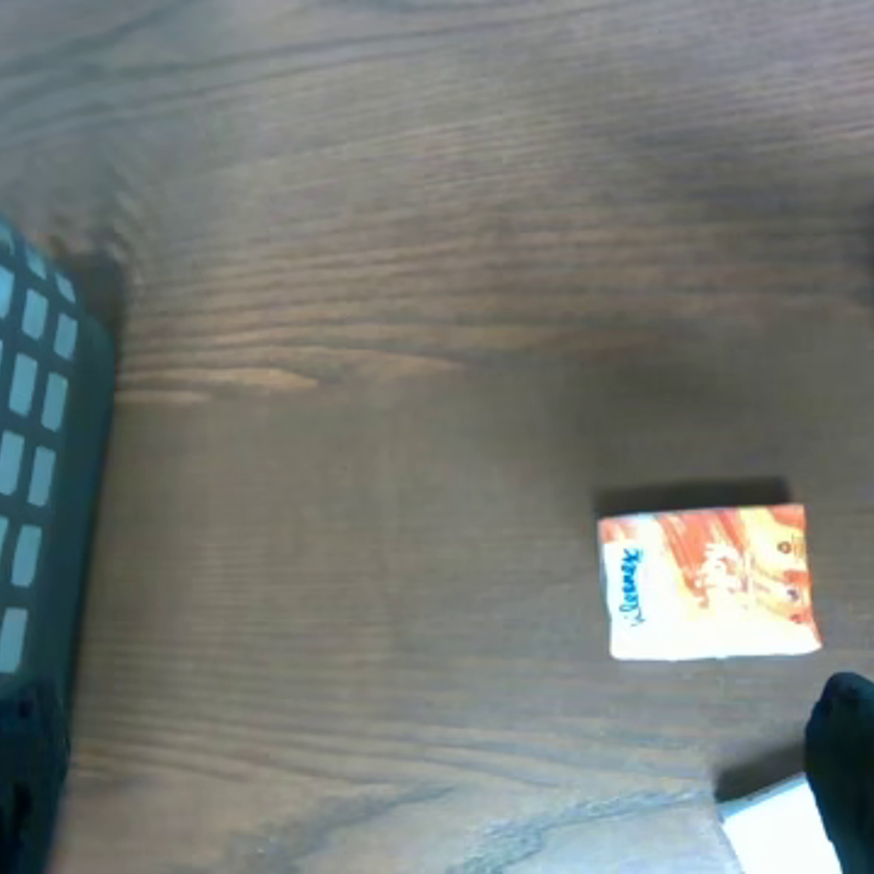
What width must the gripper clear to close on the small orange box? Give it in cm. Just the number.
7.1
